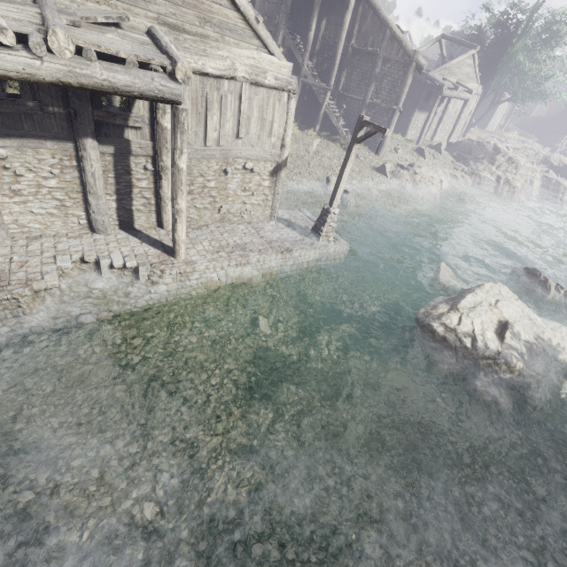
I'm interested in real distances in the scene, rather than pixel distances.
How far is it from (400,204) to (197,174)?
14748mm

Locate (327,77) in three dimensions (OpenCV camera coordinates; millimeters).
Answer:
(3497, -16427, 22609)

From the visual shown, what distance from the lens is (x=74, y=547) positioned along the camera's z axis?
4.90 metres

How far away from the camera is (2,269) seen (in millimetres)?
7473

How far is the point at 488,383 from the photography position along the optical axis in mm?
8695

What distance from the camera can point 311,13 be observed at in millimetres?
21094

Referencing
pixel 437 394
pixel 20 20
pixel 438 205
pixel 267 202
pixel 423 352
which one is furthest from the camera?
pixel 438 205

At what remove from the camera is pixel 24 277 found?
7441 mm

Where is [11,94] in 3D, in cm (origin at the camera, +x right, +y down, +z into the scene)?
(-670, -467, 700)

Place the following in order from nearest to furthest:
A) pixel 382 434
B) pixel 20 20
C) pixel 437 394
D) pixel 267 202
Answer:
pixel 20 20
pixel 382 434
pixel 437 394
pixel 267 202

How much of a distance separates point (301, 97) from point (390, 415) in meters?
25.1

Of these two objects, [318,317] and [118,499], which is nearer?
[118,499]

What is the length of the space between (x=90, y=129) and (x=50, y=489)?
8.52 meters

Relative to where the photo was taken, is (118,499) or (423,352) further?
(423,352)

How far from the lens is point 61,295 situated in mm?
8391

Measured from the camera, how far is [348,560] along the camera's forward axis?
17.7 ft

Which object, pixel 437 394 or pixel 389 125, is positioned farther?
pixel 389 125

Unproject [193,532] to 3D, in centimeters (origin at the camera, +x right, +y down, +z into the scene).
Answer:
(-169, 468, 534)

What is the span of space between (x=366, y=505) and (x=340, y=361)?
12.3ft

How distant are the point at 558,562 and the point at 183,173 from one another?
41.1 feet

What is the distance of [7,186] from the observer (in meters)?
7.84

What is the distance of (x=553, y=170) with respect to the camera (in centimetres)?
3409

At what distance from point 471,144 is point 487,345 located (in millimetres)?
27852
